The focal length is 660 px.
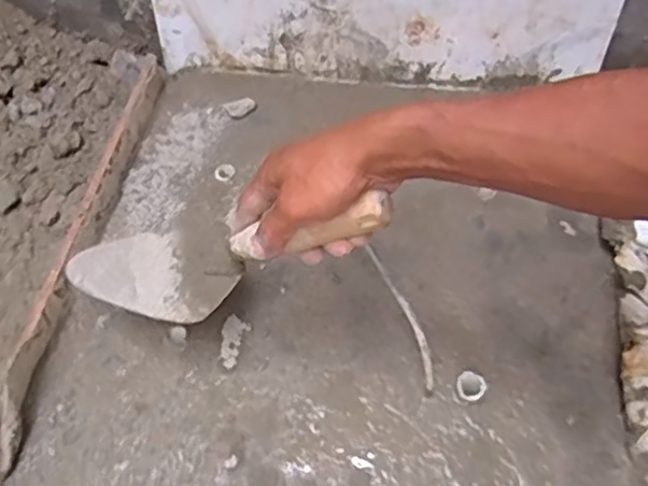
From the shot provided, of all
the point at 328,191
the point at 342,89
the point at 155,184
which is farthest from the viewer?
the point at 342,89

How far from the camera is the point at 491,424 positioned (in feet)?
1.707

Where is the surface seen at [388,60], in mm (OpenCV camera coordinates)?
(72, -206, 746)

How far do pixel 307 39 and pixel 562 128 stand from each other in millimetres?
464

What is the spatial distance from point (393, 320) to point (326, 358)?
69 mm

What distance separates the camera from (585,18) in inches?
26.42

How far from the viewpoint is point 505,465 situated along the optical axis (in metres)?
0.501

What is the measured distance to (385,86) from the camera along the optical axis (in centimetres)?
77.2

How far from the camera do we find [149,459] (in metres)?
0.521

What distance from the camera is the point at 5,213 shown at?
70.9cm

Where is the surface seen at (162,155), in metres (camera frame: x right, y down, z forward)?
(-0.179, -0.097, 0.728)

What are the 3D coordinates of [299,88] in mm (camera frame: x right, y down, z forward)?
(-28, -181, 771)

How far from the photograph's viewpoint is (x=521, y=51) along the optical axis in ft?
2.330

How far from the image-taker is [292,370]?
1.831 feet

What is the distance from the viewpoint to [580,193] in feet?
1.145

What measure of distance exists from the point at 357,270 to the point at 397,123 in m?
0.254

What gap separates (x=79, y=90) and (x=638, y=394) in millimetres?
683

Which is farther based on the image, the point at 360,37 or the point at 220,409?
the point at 360,37

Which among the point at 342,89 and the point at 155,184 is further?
the point at 342,89

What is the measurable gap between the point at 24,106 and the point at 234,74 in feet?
0.822

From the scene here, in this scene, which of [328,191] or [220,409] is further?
[220,409]

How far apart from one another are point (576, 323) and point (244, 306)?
290mm

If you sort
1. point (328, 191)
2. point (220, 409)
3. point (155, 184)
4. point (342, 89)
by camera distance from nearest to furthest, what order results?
point (328, 191) < point (220, 409) < point (155, 184) < point (342, 89)
